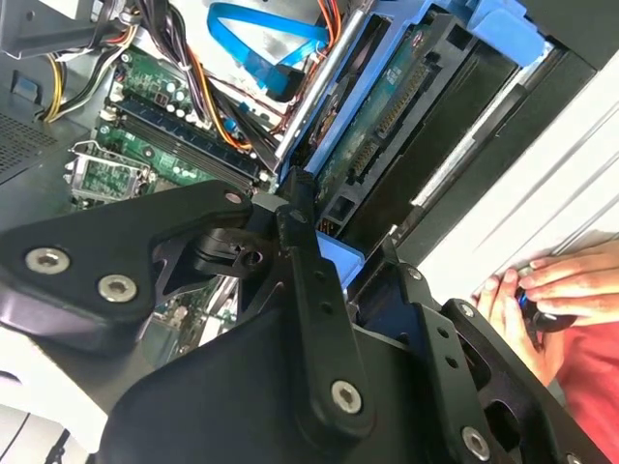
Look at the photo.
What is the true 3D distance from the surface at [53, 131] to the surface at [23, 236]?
Roughly 0.337 m.

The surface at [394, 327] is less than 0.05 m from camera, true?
no

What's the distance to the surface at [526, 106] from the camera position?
About 0.179 m from the camera.

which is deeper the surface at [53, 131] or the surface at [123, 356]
The surface at [53, 131] is further.

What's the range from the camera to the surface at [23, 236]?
Looks like 0.068 m.

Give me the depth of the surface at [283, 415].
0.066 m.

